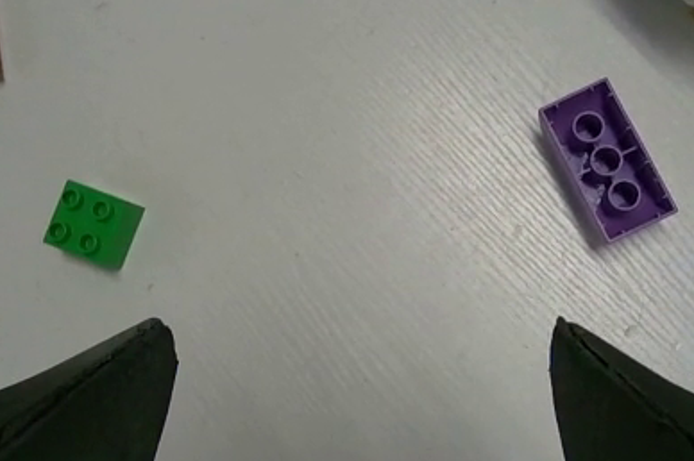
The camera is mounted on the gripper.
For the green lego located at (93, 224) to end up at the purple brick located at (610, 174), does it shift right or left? Right
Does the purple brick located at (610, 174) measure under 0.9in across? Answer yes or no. No
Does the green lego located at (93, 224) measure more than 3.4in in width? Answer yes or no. No
